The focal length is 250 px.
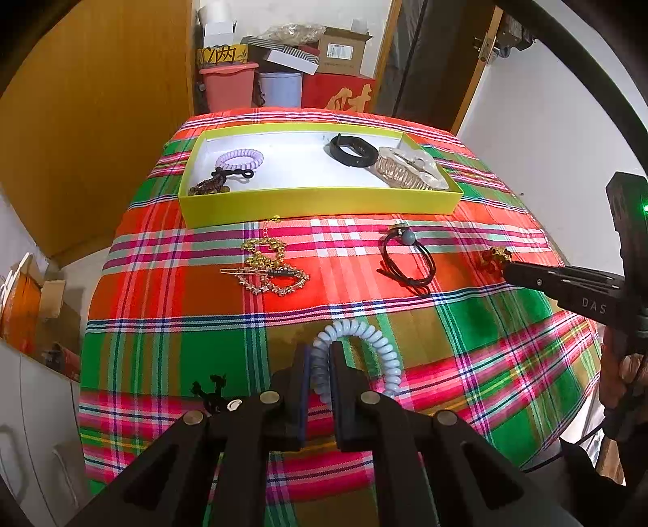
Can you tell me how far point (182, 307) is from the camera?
0.497 feet

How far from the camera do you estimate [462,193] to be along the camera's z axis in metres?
0.228

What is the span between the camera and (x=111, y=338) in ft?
0.415

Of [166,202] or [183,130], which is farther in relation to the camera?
[183,130]

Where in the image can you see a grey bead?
(408, 236)

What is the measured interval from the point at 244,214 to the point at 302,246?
5.6cm

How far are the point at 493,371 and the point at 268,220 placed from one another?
22.4cm

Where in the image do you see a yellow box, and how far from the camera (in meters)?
(320,203), 0.203 meters

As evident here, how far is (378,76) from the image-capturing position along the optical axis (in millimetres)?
1027

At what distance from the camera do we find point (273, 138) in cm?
27.4

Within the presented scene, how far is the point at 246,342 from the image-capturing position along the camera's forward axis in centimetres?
14.6

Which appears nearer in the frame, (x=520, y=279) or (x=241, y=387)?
(x=241, y=387)

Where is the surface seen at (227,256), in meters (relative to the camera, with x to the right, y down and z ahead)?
(-0.072, -0.021, 0.179)

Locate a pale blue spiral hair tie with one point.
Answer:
(381, 345)

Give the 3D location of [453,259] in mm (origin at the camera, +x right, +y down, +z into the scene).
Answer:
(126, -23, 213)

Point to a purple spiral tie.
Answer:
(240, 159)

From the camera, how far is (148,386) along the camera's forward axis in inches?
4.62

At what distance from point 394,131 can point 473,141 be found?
6.162 feet

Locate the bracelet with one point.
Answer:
[496, 256]

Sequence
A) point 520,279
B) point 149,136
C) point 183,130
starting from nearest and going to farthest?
point 520,279, point 183,130, point 149,136

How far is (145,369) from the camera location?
123 mm

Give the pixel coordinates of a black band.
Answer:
(350,151)

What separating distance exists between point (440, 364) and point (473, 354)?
1.32 inches
